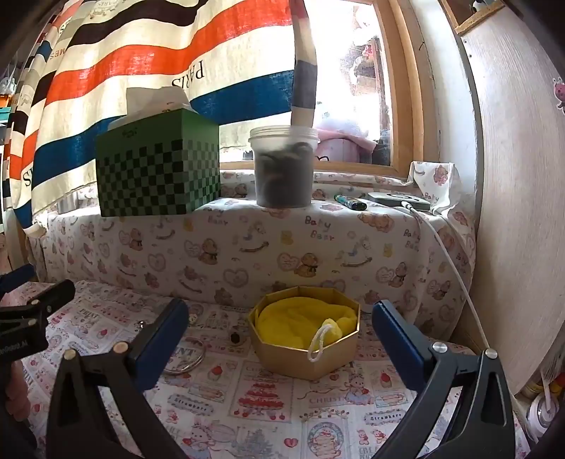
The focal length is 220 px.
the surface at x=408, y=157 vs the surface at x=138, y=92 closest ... surface at x=138, y=92
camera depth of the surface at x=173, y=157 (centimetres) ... 22.1
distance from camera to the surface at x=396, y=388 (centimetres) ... 15.4
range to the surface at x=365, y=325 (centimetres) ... 26.1
